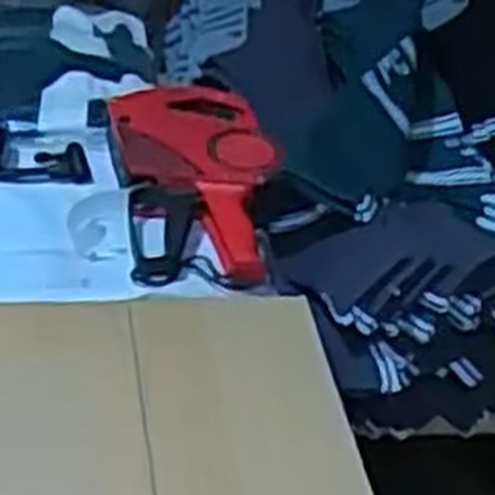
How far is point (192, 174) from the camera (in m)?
0.88
